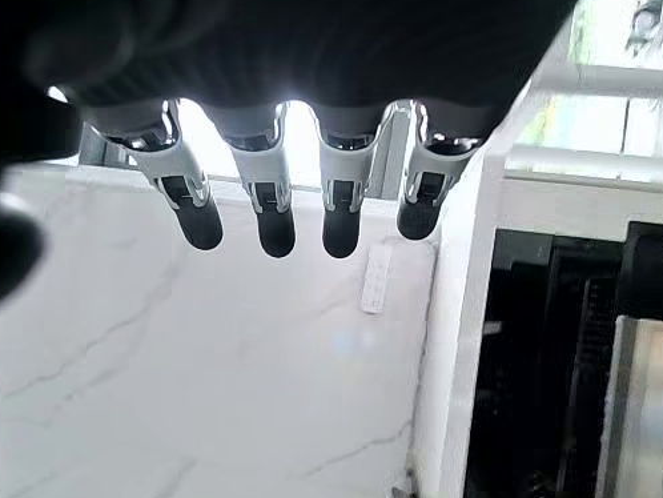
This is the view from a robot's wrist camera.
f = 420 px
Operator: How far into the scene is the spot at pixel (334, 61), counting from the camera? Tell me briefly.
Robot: Roughly 5.3 cm.
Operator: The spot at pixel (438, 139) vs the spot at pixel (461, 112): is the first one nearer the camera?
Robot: No
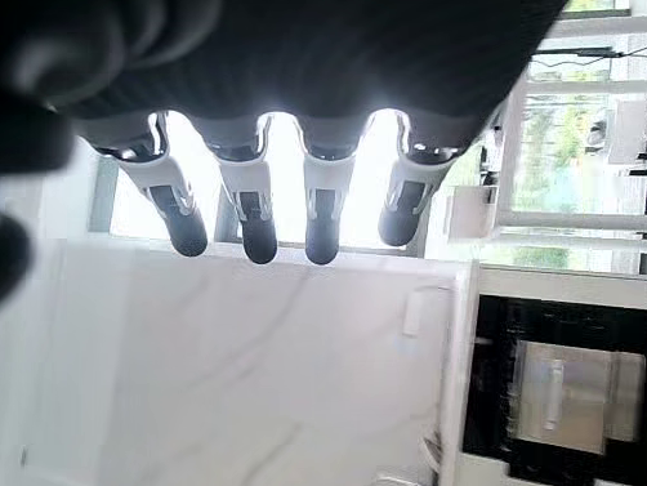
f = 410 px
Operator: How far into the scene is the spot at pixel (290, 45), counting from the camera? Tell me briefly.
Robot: Roughly 4.7 cm.
